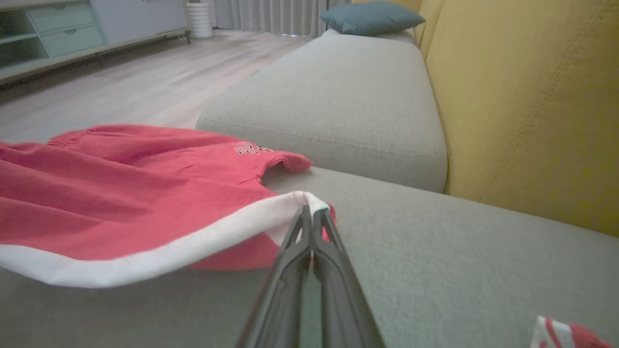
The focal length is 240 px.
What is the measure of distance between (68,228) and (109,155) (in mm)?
96

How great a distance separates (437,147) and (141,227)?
48.3 centimetres

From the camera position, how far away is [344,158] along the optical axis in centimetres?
45.5

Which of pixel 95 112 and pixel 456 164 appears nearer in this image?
pixel 456 164

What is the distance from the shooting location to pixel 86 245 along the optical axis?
6.29 inches

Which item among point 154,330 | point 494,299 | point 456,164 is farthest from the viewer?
point 456,164

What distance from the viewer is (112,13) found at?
1.792m

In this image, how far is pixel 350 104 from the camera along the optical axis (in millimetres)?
514

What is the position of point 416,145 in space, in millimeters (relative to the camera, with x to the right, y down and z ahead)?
(200, -90, 448)

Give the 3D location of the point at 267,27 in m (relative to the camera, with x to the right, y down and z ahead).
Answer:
(-0.600, -2.314, 3.289)

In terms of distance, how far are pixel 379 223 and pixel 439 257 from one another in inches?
2.41

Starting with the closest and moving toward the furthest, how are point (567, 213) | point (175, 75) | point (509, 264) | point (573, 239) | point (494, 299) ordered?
point (494, 299) → point (509, 264) → point (573, 239) → point (567, 213) → point (175, 75)

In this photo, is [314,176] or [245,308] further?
[314,176]

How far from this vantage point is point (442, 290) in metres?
0.186

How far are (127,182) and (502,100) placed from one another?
48.4 cm

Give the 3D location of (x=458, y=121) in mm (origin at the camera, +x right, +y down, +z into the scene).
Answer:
(305, -148, 485)

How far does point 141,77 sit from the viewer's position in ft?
5.647

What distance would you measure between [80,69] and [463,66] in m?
2.715

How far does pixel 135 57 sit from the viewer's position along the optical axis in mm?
2149

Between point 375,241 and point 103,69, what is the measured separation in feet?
8.562

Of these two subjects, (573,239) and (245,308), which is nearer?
(245,308)

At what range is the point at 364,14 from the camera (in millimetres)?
1278

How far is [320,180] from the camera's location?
30.3 centimetres
